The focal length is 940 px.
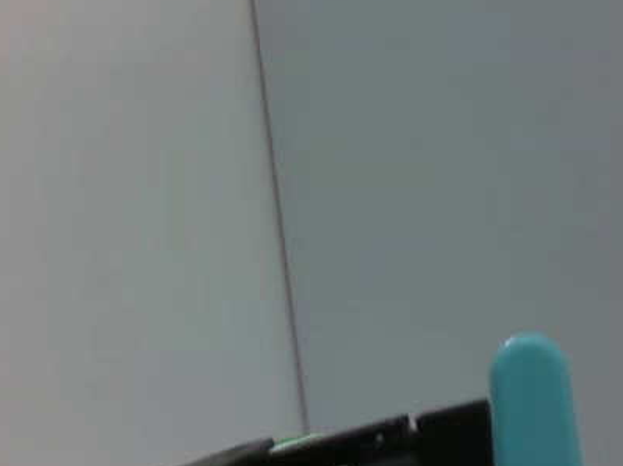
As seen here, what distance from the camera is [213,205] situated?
0.82m

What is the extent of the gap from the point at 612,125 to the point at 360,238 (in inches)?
9.90

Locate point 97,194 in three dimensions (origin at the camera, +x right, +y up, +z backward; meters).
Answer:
(-0.174, 0.031, -0.776)

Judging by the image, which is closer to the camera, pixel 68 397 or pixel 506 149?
pixel 506 149

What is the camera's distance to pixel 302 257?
0.82m

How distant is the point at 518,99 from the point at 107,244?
359 mm

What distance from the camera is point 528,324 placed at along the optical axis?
1.999 feet

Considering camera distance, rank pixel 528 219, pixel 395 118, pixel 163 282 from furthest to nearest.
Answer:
pixel 163 282 > pixel 395 118 > pixel 528 219

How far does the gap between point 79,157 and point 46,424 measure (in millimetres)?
214

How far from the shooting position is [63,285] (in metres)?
0.76

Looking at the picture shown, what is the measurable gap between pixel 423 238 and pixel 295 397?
0.23 m

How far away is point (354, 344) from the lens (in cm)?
76.8

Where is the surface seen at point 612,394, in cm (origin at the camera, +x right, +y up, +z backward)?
(17.7, -9.5, -56.0)

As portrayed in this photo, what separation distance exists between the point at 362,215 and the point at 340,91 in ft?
0.33

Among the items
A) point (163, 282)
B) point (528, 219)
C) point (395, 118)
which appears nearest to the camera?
point (528, 219)

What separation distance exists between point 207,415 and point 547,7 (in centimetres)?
43.8

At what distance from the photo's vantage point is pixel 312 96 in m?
0.79

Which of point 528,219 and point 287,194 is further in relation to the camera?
point 287,194

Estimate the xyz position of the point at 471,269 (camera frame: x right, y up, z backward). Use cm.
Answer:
(11.0, -2.5, -64.8)

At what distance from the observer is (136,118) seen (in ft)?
2.61

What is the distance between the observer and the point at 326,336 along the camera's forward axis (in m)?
0.80

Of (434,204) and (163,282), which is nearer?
(434,204)

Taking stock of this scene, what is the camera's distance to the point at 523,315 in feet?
2.01
